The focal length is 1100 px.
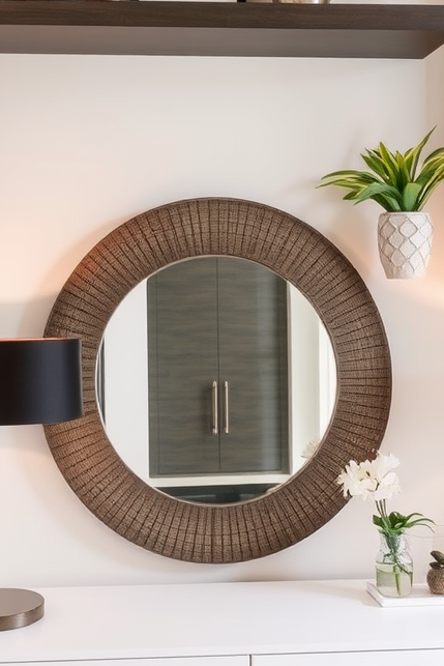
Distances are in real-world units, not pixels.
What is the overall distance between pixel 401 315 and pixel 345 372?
0.20 metres

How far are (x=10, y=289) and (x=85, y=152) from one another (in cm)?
36

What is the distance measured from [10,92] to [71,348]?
0.65 m

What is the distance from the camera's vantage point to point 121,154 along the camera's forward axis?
2515mm

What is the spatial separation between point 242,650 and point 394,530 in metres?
0.46

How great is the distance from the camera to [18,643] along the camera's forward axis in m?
2.16

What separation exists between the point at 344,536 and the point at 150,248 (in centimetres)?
82

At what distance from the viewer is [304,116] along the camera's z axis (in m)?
2.57

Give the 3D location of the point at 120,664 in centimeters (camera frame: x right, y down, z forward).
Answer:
(-20, 63, 214)

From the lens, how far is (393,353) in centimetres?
263

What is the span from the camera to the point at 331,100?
2.57 m

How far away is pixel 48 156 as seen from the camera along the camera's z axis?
2.50 metres

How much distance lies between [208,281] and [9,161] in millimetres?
535

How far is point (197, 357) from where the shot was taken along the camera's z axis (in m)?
2.55

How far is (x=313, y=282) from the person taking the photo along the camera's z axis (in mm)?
2555

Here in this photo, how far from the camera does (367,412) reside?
2591 millimetres

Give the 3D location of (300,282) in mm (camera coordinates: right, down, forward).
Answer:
(181, -119, 2552)

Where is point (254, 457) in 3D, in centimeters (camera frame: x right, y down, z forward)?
(7, 29, 257)
